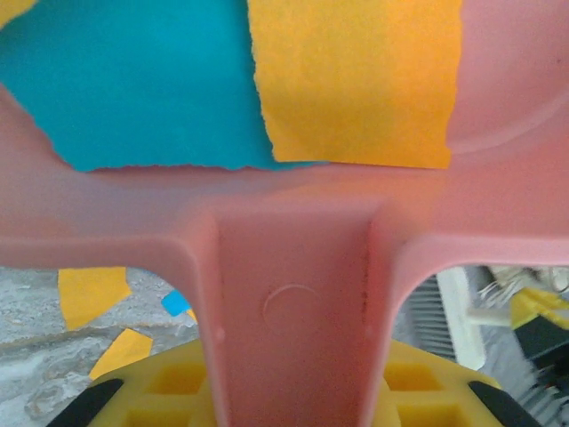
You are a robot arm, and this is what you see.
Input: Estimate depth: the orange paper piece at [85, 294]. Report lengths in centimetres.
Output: ~33.3 cm
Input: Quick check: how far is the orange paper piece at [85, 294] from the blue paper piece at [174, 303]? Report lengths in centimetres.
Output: ~8.6 cm
